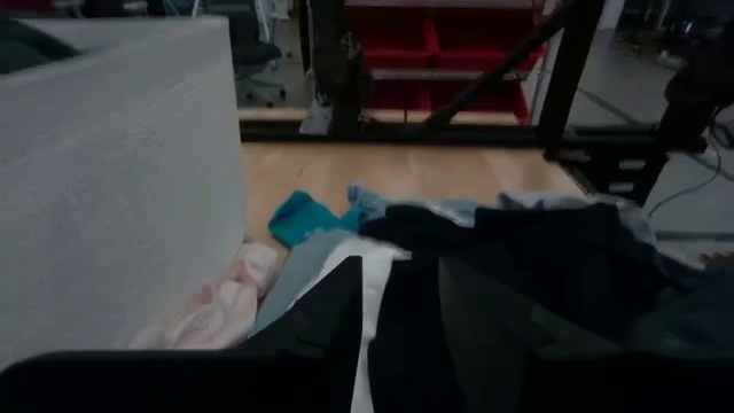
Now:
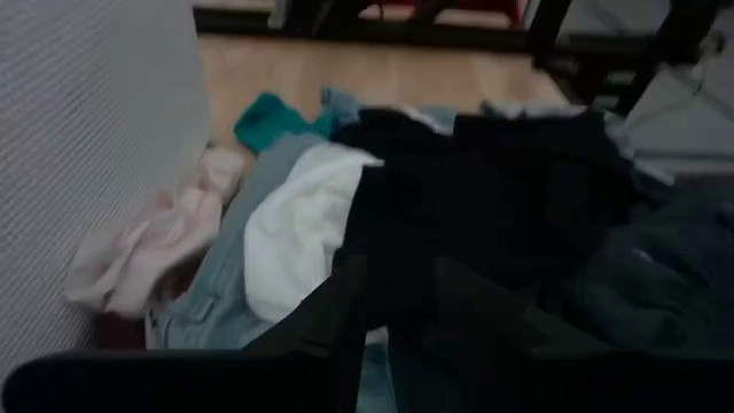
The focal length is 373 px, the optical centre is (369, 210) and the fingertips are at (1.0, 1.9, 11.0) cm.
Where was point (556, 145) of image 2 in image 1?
[574, 234]
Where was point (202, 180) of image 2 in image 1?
[239, 273]
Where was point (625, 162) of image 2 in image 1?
[647, 248]
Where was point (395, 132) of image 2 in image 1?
[419, 226]
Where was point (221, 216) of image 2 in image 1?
[257, 308]
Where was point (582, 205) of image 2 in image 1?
[605, 292]
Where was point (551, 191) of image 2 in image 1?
[573, 278]
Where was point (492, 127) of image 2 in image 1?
[511, 219]
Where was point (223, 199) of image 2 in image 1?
[258, 291]
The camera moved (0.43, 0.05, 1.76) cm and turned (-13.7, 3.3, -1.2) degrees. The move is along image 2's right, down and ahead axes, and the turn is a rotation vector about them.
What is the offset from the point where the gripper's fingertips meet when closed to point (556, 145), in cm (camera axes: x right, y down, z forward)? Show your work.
Same point in image 1: (574, 234)
Lens distortion: small
With the camera's turn undone = (574, 234) rotated by (13.7, -3.3, 1.2) degrees = (549, 149)
Parallax in x = 549 − 556 = -7 px, too small to triangulate
Estimated depth ≈ 20.8 cm
Right of the camera = (x − centre x) × depth / focal length = (556 − 369) × 20.8 / 373 = 10.4 cm
Down from the camera = (y − centre y) × depth / focal length = (145 − 210) × 20.8 / 373 = -3.6 cm
From the fingertips = (right, down, depth) − fingertips = (10.4, -3.6, 20.8) − (1.0, 1.9, 11.0) = (9.4, -5.5, 9.8) cm
Would the fingertips close on that exact spot? no
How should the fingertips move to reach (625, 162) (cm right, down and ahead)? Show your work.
Same point in image 1: (647, 248)
Lens distortion: small
With the camera's turn undone = (647, 248) rotated by (13.7, -3.3, 1.2) degrees = (616, 164)
Parallax in x = 616 − 625 = -9 px, too small to triangulate
Estimated depth ≈ 20.0 cm
Right of the camera ≈ 13.9 cm
Down from the camera ≈ -2.6 cm
From the fingertips = (right, down, depth) − fingertips = (13.9, -2.6, 20.0) − (1.0, 1.9, 11.0) = (12.9, -4.5, 9.0) cm
Would the fingertips close on that exact spot? no
